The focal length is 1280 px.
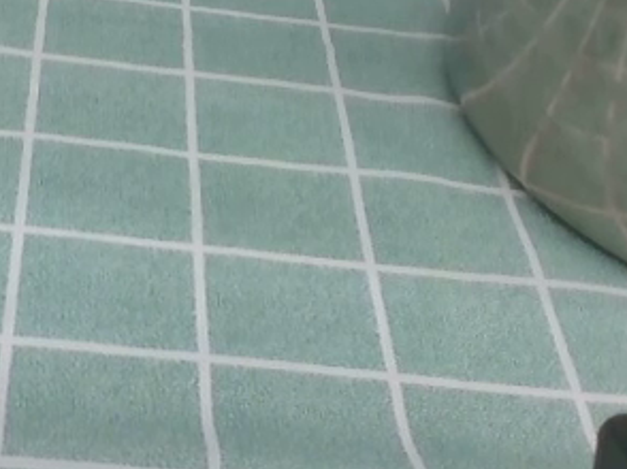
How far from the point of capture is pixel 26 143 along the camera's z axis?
37.2cm

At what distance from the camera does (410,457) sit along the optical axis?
0.319 meters

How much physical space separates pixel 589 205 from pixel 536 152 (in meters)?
0.024

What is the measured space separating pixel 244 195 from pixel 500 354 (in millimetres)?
86

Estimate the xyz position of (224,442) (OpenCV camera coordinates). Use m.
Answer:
(-0.021, 0.050, 0.308)

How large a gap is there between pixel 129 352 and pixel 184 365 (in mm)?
14

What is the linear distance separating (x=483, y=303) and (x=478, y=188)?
0.169ft

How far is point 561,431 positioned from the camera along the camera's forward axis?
0.337 metres

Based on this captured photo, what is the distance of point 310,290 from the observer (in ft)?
1.161

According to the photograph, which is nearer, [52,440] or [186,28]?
[52,440]

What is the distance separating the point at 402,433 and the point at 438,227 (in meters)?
0.083

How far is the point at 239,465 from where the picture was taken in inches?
11.97

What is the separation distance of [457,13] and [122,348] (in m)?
0.189

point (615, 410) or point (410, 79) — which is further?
point (410, 79)

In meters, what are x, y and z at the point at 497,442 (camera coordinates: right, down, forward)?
(0.045, 0.052, 0.329)

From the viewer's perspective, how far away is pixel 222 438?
12.18 inches

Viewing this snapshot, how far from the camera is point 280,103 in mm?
416

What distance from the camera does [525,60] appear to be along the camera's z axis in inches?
15.99

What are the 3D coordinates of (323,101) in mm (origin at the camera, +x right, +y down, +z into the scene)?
(3, -44, 422)

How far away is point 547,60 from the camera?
0.395 metres

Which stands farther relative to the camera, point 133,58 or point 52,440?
point 133,58
